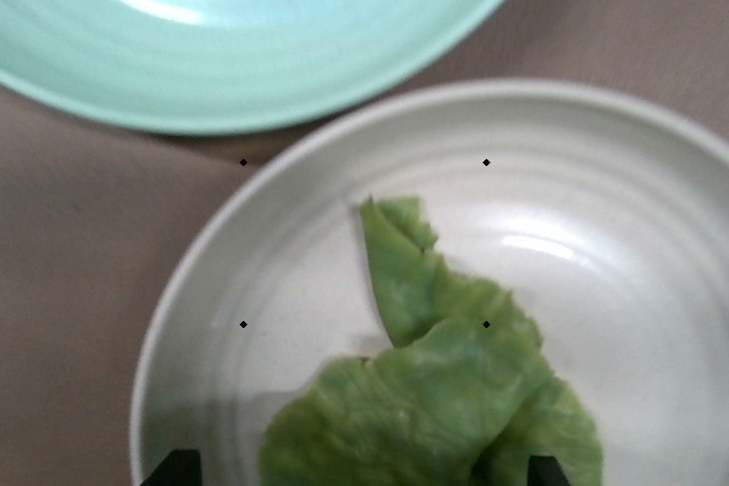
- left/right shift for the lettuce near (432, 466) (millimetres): 19 right
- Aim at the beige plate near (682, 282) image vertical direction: up
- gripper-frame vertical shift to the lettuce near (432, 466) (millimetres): 12 up
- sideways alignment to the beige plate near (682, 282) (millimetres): 92 right
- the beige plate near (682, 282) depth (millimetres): 159
